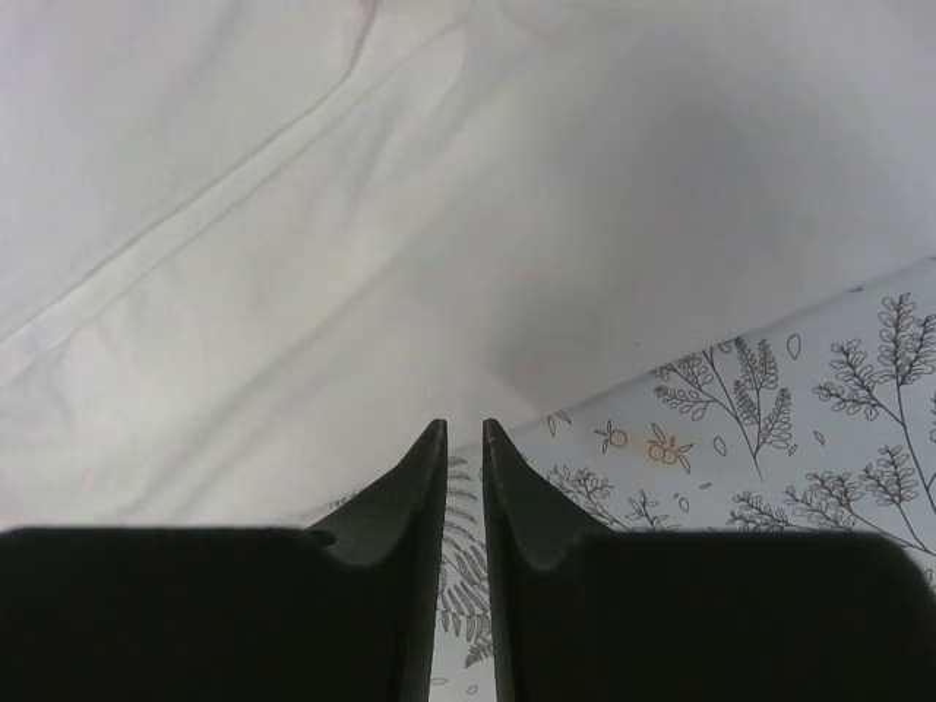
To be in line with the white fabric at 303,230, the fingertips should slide 5.4 cm to the left.
